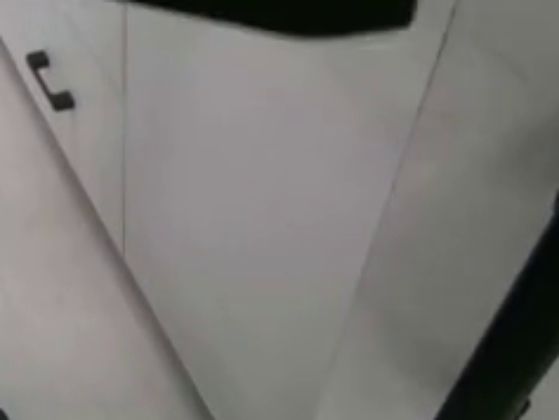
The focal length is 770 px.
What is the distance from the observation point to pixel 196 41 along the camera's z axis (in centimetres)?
51.1

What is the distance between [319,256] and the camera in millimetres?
439

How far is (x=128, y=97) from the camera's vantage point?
26.82 inches

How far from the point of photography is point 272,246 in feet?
1.613

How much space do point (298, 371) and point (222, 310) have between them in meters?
0.119

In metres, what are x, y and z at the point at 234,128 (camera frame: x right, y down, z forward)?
(-0.031, -0.052, 0.493)

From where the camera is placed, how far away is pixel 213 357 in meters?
0.671

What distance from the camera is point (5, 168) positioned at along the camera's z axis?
100.9cm

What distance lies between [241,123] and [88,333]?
458 millimetres

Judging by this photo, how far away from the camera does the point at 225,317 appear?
0.615 m

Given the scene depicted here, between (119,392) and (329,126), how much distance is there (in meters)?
0.515

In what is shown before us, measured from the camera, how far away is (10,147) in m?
1.034

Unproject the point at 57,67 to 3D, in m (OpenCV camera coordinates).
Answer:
(-0.262, -0.167, 0.872)

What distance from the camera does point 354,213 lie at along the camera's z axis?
391mm

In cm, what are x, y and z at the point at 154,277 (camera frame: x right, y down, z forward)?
(-12.9, 6.9, 76.6)
